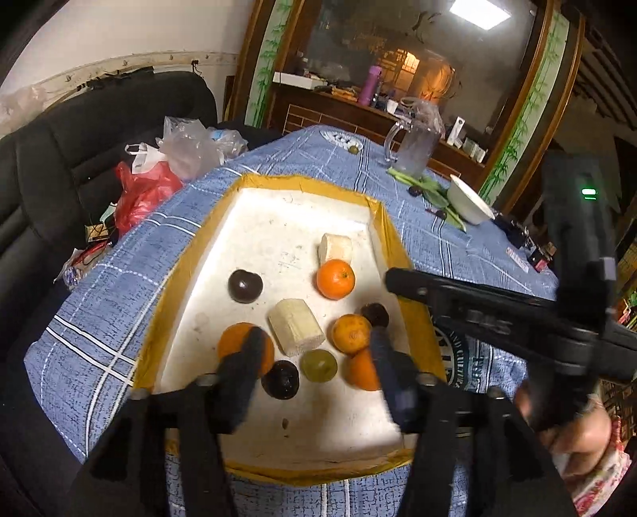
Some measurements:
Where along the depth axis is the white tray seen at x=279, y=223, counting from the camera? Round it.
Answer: 28 centimeters from the camera.
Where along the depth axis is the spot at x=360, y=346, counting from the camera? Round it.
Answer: 17 centimeters from the camera.
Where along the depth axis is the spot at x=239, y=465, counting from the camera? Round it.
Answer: 10 centimeters from the camera.
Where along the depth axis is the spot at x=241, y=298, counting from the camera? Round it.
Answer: 19 centimeters from the camera.
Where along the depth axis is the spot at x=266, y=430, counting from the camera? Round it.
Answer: 13 centimeters from the camera.
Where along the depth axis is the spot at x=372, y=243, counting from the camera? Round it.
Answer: 31 centimeters from the camera.
